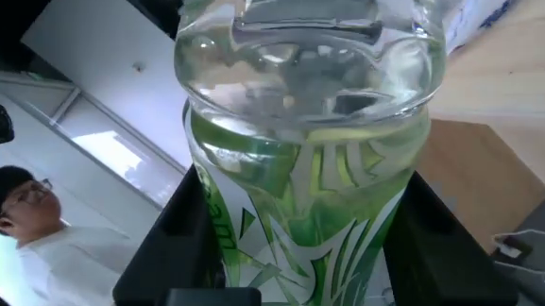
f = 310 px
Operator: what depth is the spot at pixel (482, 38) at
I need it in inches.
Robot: 16.6 inches
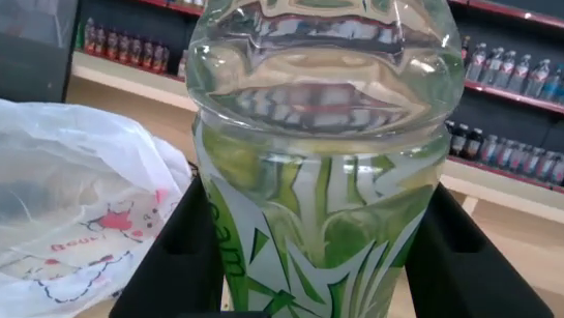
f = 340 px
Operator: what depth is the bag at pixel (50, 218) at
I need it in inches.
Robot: 18.7 inches
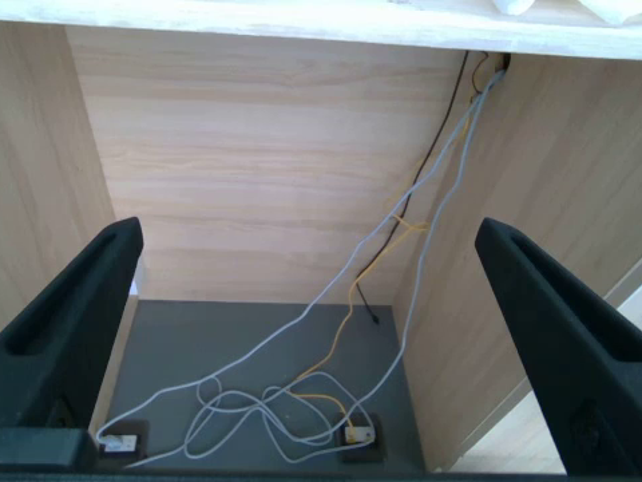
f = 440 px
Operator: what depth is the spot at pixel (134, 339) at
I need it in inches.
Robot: 45.5 inches
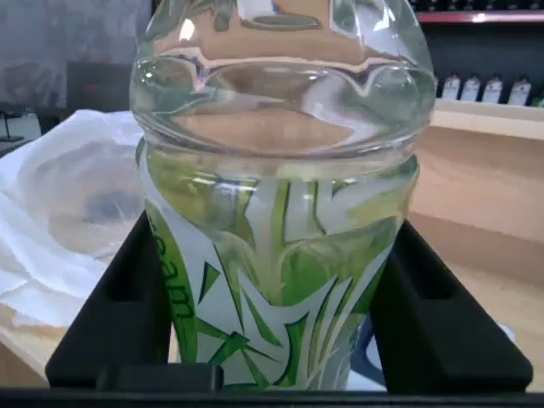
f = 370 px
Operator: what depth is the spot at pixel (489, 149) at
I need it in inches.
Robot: 21.9 inches
